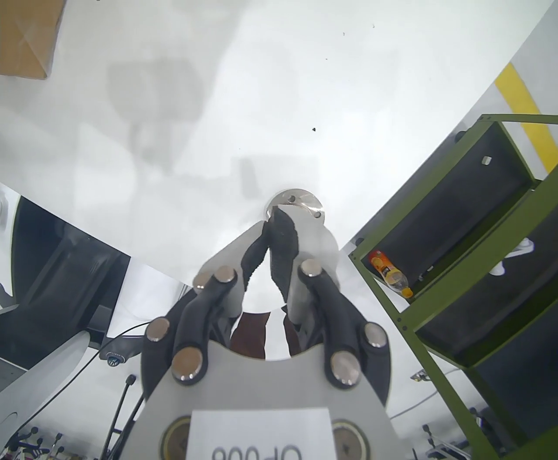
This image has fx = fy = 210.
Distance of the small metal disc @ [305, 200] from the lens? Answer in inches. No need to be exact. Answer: Close to 8 inches.
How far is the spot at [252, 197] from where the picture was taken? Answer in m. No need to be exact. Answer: Approximately 0.20 metres.
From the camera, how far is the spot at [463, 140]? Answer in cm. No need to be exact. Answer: It's about 66 centimetres away.
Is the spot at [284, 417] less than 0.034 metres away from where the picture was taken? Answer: No.
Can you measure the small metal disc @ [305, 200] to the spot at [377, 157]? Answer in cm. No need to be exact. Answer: It's about 8 centimetres.
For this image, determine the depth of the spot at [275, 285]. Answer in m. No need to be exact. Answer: Close to 0.24 metres.
